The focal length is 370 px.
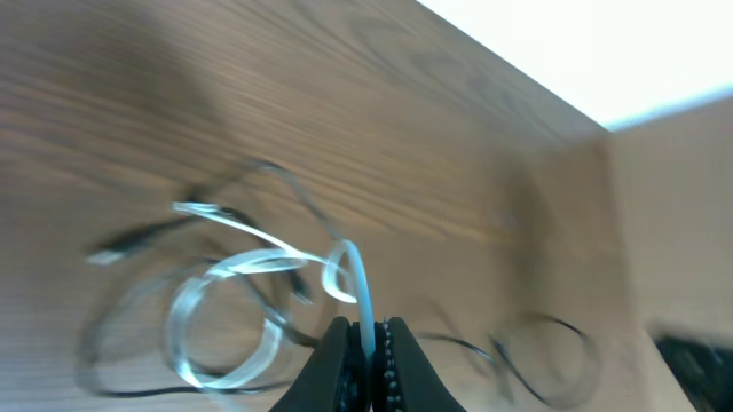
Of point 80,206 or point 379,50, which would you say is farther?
point 379,50

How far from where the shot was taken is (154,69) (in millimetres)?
299

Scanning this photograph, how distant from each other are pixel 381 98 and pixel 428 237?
0.183m

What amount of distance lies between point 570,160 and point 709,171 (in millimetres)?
290

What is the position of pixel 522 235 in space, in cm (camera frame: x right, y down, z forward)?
(25.4, 4.8, 61.4)

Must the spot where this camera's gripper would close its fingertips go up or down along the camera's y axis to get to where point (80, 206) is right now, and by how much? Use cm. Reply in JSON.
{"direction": "up", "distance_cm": 3.4}

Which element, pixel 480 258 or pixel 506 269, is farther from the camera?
pixel 506 269

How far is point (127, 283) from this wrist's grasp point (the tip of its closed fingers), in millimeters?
240

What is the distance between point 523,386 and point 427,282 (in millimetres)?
245

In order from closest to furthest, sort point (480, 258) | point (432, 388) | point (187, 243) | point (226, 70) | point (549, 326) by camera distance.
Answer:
1. point (432, 388)
2. point (187, 243)
3. point (226, 70)
4. point (480, 258)
5. point (549, 326)

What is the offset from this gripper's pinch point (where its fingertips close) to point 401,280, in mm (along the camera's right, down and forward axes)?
(38, 52, 333)

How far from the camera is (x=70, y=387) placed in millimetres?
234

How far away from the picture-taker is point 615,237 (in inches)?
34.73

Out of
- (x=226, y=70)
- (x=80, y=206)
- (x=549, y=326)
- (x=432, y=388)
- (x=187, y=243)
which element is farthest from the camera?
(x=549, y=326)

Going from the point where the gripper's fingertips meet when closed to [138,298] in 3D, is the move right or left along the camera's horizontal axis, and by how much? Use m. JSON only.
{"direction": "left", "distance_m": 0.165}

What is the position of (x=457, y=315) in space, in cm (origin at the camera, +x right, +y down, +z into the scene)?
(11.3, 14.0, 47.7)

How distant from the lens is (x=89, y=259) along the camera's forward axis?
0.825ft

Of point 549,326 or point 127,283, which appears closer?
point 127,283

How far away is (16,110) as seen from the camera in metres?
0.242

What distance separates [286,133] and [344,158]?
0.231ft

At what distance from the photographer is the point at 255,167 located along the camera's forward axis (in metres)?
0.340

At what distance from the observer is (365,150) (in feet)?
1.410

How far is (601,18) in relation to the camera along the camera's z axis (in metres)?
0.601

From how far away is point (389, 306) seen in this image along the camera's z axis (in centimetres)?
41.1

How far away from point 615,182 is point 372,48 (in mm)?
767

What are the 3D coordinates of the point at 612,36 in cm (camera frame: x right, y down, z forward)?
(42.4, -29.8, 64.3)

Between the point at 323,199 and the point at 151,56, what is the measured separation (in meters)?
0.192
